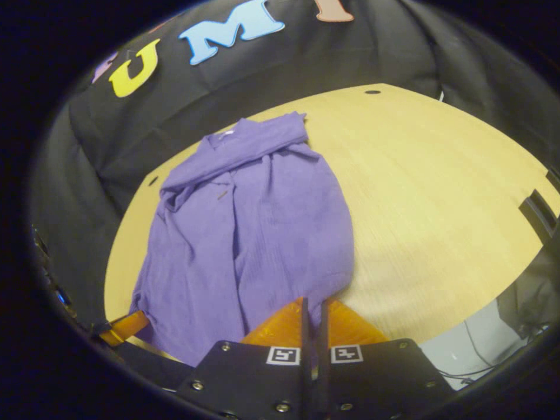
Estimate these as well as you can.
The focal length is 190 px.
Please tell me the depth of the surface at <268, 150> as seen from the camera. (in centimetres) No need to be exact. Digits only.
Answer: 32
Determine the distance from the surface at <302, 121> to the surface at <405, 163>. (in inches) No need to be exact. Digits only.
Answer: 9
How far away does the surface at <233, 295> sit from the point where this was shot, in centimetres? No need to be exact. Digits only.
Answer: 18
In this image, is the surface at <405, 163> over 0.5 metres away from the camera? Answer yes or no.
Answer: no
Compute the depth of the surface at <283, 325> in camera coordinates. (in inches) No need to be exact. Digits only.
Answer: 4
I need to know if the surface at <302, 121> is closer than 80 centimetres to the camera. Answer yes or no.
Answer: yes
